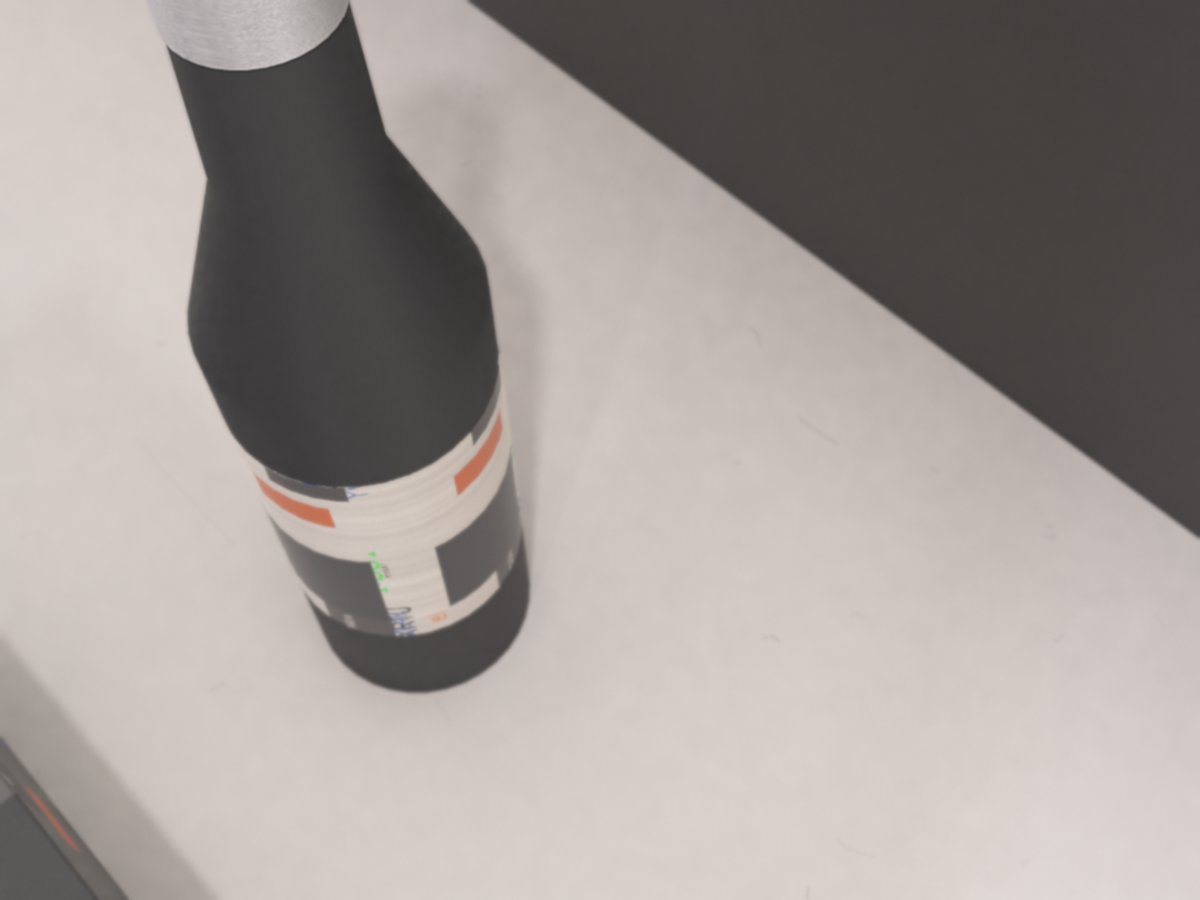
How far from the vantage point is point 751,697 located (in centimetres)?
38.1

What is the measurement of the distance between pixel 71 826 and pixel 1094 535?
290 mm

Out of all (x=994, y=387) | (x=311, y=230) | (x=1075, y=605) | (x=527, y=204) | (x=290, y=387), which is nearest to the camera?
(x=311, y=230)

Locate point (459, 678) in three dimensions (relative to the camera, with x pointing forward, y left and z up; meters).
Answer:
(0.380, 0.038, -0.062)

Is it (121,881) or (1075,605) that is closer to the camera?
(121,881)

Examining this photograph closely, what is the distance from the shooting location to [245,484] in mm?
417

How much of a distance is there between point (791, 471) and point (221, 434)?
0.563 ft

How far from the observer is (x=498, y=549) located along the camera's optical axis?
1.120 feet

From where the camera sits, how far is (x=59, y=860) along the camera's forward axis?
306mm

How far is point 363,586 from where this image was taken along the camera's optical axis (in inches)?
12.79

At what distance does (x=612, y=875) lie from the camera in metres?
0.358

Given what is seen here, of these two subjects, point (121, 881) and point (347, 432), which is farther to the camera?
point (121, 881)

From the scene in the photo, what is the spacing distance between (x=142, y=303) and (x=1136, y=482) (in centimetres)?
31.0

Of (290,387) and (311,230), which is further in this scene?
(290,387)

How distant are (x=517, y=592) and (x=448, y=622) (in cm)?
3.0

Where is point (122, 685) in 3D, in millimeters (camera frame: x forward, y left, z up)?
(386, 130, -64)

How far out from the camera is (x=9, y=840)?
0.308 m

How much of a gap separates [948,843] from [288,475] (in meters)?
0.195

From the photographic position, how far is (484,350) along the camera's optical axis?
0.919 feet

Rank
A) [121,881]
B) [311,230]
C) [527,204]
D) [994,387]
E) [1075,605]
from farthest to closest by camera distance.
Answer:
1. [527,204]
2. [994,387]
3. [1075,605]
4. [121,881]
5. [311,230]

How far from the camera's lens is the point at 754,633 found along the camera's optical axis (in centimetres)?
39.1

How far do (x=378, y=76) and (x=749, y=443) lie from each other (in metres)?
0.196

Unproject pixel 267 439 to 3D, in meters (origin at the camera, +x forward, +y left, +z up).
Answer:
(0.274, 0.064, 0.002)
